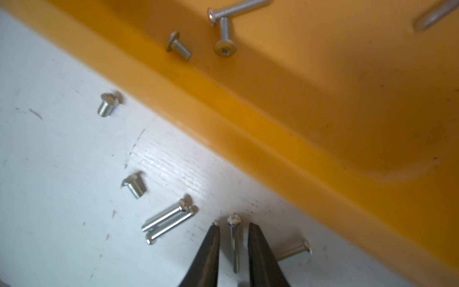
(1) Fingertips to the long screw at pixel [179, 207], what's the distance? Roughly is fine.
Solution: 0.03 m.
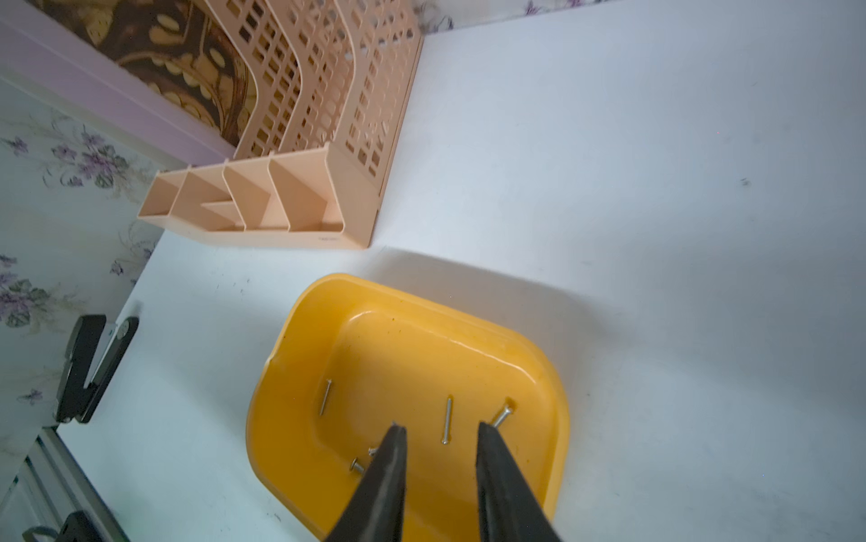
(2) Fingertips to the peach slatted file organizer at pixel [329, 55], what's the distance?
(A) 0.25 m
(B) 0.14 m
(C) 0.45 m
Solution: C
